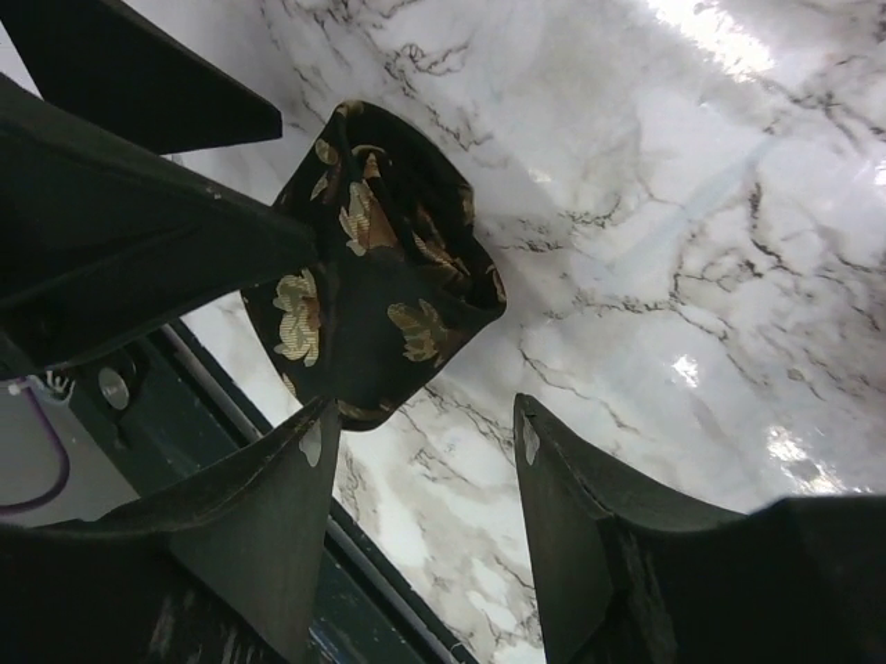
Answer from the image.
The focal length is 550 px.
| left/right shift for the fabric at (357, 328) | left: 2.1 cm |
